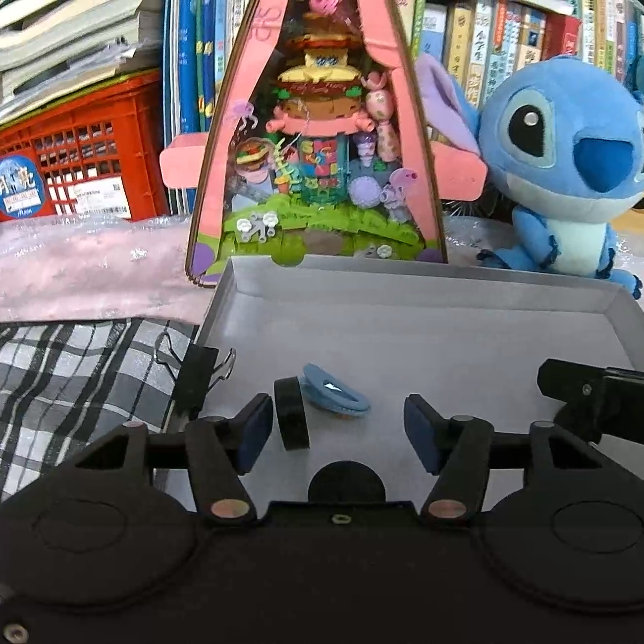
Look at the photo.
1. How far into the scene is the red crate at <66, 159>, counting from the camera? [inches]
Roughly 10.0 in from the viewpoint.
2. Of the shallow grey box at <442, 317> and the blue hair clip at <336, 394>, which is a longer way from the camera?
The shallow grey box is deeper.
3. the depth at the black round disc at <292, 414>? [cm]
The depth is 15.1 cm.
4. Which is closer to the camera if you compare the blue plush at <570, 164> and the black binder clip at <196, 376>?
The black binder clip is closer.
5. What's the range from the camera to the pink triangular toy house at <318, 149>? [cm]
Looks like 20.6 cm.
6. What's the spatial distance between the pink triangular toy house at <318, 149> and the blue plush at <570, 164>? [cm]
Around 15.8 cm.
